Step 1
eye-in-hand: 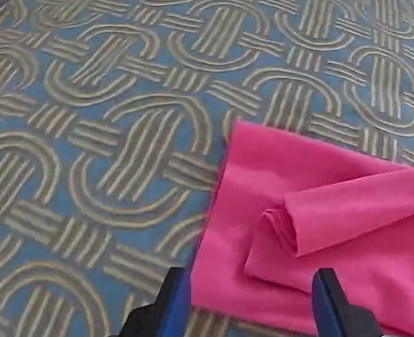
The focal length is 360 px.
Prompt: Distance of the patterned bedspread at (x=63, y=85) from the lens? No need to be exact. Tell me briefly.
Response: 21 cm, roughly.

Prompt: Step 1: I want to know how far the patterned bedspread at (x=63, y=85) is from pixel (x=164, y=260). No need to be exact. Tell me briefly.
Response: Close to 13 cm.

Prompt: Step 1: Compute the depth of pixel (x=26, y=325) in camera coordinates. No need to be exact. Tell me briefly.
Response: 14 cm, roughly.

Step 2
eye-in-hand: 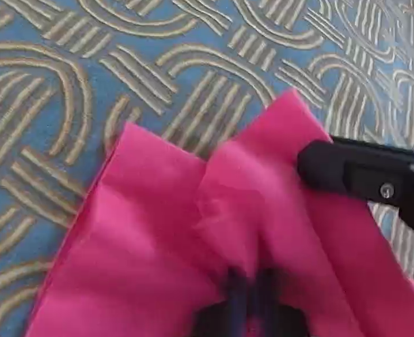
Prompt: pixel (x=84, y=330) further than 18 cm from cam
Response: nope

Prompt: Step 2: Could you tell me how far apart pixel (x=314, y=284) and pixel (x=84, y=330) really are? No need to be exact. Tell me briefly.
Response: 9 cm

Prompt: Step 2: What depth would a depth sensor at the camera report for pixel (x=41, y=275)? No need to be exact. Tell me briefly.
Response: 10 cm from the camera.

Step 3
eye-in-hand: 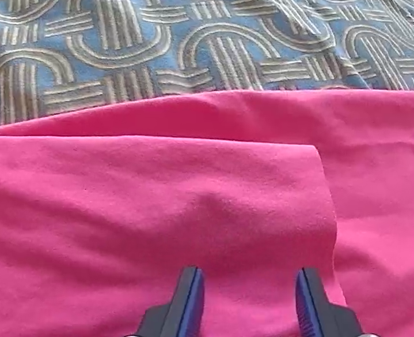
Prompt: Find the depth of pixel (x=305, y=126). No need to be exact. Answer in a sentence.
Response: It's roughly 18 cm from the lens.

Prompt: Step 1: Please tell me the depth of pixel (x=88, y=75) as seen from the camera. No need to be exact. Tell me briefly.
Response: About 22 cm.

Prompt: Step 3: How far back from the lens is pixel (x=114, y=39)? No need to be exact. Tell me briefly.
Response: Looks like 20 cm.

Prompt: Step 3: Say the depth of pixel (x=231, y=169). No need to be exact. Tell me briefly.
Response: Approximately 15 cm.

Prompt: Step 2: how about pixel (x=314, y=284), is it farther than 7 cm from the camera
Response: yep

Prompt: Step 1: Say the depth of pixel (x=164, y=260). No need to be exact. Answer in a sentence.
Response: Pixel (x=164, y=260) sits about 16 cm away.

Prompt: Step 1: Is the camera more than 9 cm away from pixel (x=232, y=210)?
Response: yep

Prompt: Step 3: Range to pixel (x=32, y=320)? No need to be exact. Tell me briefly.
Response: Roughly 11 cm from the viewpoint.

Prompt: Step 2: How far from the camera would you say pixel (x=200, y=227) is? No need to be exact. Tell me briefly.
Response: 13 cm or so.

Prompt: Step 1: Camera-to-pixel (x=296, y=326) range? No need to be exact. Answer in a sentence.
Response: That's 14 cm.

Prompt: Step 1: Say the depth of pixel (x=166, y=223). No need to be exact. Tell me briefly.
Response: 17 cm.

